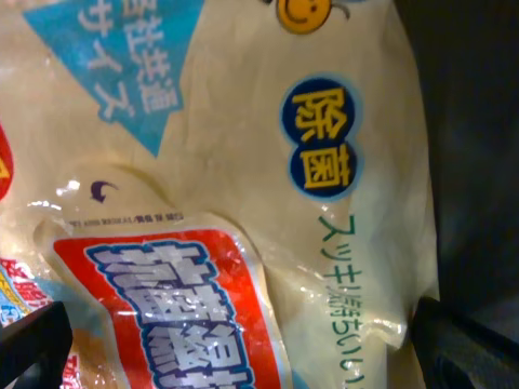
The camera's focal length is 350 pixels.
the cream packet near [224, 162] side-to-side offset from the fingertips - Left: 0.4cm
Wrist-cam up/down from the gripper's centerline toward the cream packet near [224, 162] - Up
